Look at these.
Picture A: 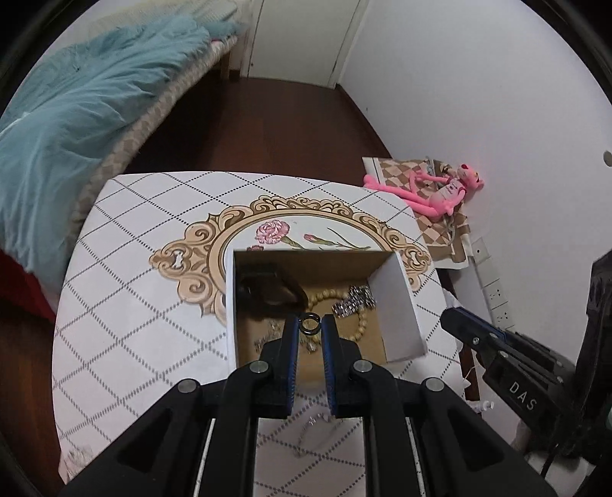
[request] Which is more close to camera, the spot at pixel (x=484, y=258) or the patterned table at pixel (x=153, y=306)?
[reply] The patterned table at pixel (x=153, y=306)
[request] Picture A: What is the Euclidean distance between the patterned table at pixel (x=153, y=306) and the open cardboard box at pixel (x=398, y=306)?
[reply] About 27.5 centimeters
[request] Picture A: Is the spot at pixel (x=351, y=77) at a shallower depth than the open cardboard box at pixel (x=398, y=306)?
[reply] No
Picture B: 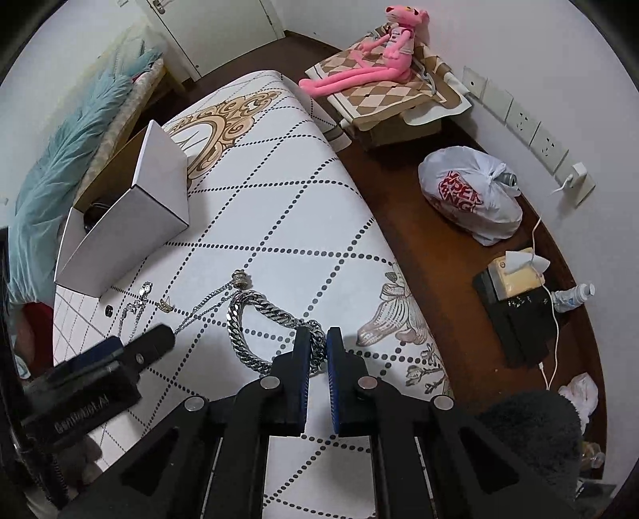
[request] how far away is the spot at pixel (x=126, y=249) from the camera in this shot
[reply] About 18.4 centimeters
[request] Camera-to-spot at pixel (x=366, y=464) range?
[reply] About 10.8 centimeters
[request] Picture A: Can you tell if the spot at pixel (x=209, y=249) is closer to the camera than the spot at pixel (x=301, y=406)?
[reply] No
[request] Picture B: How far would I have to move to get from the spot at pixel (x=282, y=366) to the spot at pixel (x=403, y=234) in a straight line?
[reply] About 58.5 centimeters
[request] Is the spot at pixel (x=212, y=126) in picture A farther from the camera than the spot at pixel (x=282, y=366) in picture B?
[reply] Yes
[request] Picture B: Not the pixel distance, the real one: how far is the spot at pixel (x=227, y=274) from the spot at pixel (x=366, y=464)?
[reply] About 15.8 centimeters
